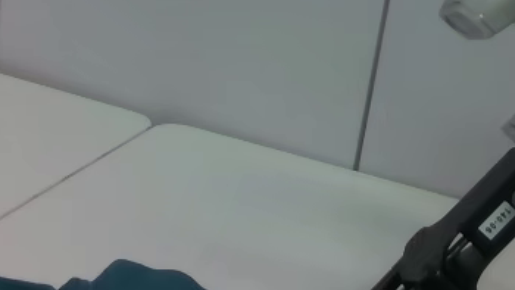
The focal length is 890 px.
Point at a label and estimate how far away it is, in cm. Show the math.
Pixel: (503, 215)
Edges: (484, 235), (511, 206)
Size in pixels = √((511 - 484)² + (235 - 206)²) = 40 px
Physical size ≈ 2.1 cm
Depth = focal length × physical size / size in pixels = 890 × 2.1 / 40 = 46.7 cm
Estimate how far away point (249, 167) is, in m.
0.79
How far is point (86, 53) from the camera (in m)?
0.91
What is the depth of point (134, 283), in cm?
55.7
